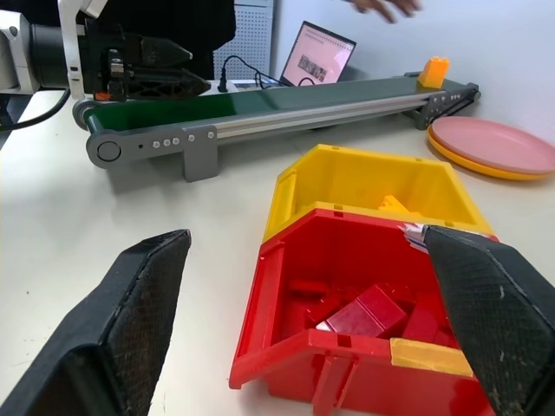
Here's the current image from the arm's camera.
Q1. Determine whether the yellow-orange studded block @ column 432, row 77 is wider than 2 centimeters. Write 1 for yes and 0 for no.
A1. 1

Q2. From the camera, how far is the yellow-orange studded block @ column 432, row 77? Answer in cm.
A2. 64.1 centimeters.

